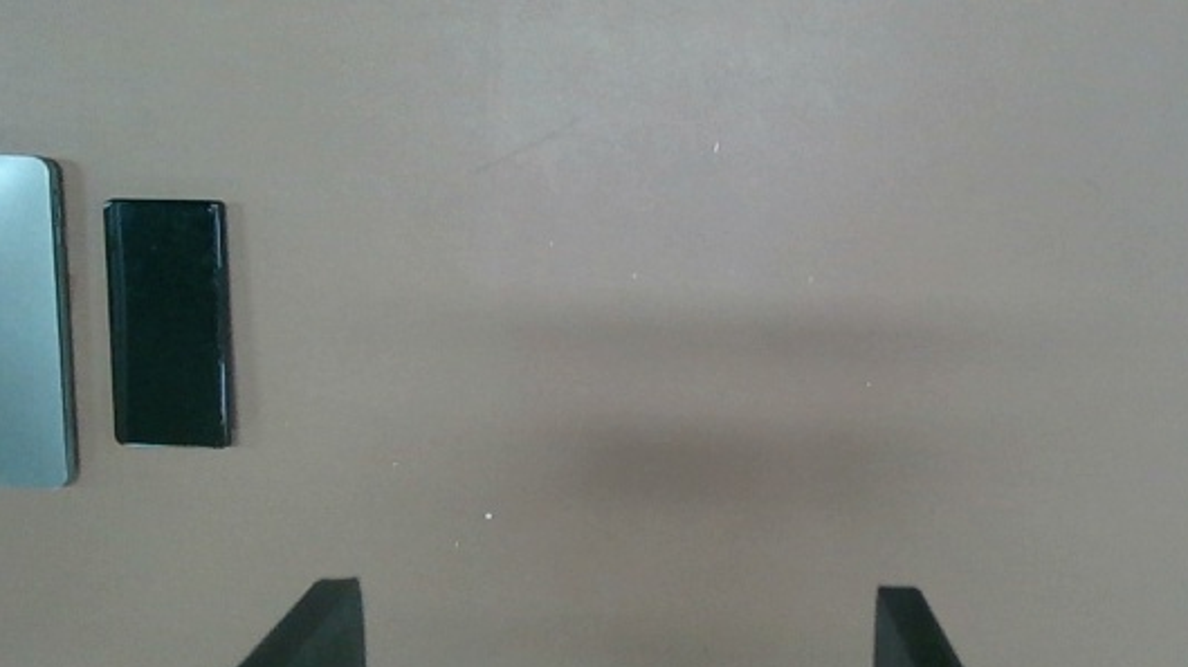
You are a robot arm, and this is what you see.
the phone at <169, 286> - width	0.076 meters
lens-to-phone at <169, 286> distance	0.542 meters
the phone at <169, 286> longest dimension	0.157 meters
